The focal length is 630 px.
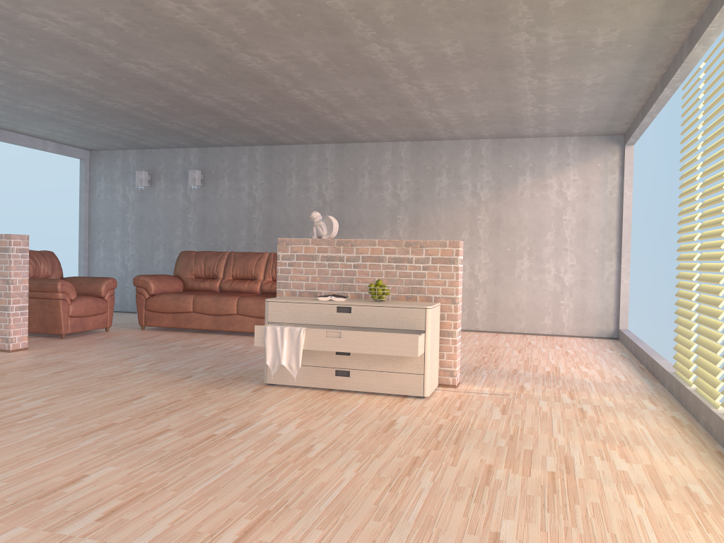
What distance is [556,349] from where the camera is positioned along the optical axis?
6.60 metres

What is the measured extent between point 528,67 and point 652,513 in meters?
3.71

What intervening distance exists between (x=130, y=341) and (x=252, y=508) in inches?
184

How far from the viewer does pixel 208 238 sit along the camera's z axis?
359 inches

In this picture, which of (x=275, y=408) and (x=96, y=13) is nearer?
(x=275, y=408)

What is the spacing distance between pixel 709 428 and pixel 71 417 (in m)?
3.51

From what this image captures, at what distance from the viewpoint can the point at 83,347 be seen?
5.99 metres

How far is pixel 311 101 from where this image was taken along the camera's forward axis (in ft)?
20.6

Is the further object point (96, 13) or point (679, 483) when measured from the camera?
point (96, 13)

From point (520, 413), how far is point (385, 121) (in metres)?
4.25

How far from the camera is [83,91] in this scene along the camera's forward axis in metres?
6.09

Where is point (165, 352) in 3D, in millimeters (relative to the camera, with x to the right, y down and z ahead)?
(-1824, 750, 5807)

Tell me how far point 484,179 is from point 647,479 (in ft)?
18.8

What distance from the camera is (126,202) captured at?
9.50 m

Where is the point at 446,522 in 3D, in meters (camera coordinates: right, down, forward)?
(0.30, 0.88, 2.19)

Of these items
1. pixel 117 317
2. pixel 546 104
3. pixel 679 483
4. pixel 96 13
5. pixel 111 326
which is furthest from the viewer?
pixel 117 317

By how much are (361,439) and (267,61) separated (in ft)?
10.5

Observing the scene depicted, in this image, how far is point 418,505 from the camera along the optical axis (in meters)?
2.33

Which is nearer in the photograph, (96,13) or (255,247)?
(96,13)

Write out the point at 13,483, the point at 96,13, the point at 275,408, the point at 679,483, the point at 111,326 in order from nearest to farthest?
the point at 13,483 < the point at 679,483 < the point at 275,408 < the point at 96,13 < the point at 111,326

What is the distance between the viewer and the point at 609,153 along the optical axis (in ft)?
24.9

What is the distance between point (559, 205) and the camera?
7.77 metres

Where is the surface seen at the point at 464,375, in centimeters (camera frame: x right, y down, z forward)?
(82, 83, 501)
